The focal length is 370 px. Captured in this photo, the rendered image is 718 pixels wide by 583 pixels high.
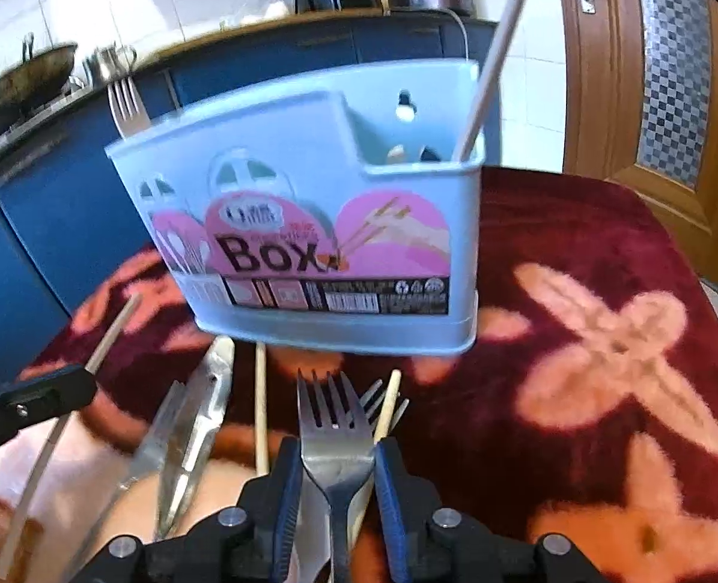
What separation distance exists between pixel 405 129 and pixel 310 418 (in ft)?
0.48

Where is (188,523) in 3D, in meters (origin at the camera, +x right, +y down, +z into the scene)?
(-0.074, 0.098, 0.124)

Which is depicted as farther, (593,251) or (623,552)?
(593,251)

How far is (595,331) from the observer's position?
0.623ft

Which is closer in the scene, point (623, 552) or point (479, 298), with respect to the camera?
point (623, 552)

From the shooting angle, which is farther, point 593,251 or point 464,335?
point 593,251

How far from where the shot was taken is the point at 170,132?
0.14m

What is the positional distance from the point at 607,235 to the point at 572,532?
25.6 centimetres

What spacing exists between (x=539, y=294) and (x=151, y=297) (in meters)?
0.31

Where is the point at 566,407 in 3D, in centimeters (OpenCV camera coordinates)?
(10.2, 5.2, 15.2)

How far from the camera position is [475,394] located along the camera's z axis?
16.8 cm

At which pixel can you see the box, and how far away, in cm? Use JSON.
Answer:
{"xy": [310, 191], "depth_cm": 14.8}

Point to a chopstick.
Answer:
[491,59]

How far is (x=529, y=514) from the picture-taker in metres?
0.11

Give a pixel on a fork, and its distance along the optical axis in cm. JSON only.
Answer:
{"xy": [125, 103], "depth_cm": 16.9}

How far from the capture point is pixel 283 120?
0.13m

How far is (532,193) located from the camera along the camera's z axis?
0.34 m

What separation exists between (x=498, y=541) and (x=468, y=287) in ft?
0.40

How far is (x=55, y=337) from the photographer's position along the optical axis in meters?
0.27

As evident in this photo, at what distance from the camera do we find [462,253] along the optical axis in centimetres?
15.8

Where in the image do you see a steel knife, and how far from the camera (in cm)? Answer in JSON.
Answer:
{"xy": [191, 437], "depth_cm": 15.7}
